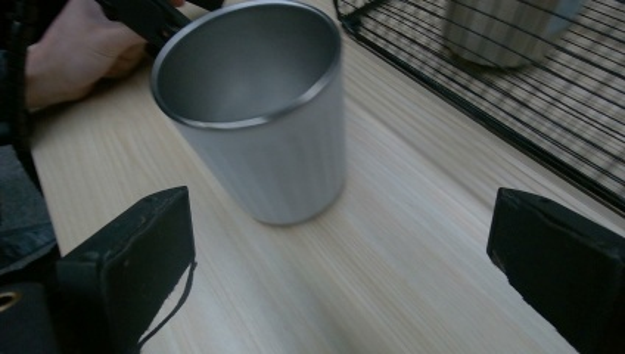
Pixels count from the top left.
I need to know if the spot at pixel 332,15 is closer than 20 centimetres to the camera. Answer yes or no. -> No
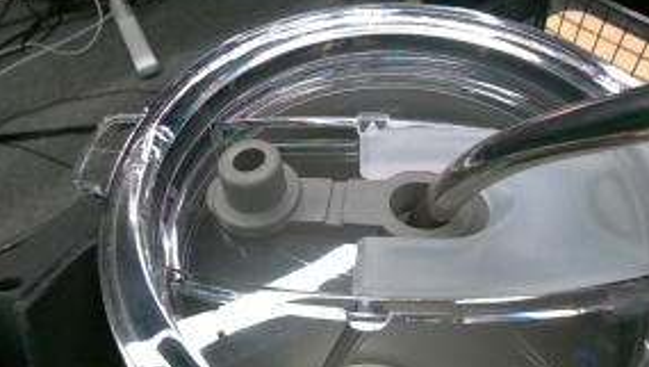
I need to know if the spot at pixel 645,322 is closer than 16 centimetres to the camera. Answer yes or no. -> Yes
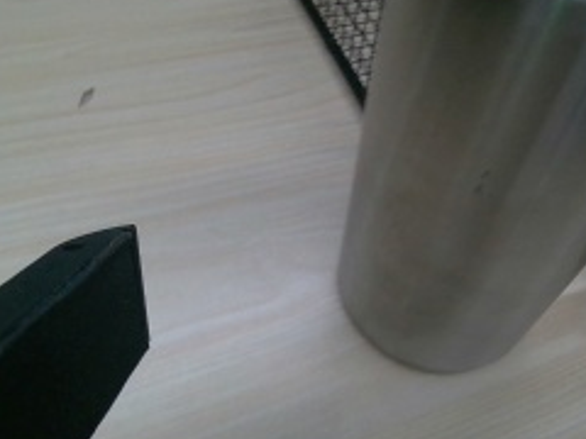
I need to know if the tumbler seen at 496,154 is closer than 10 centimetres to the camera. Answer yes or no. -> No
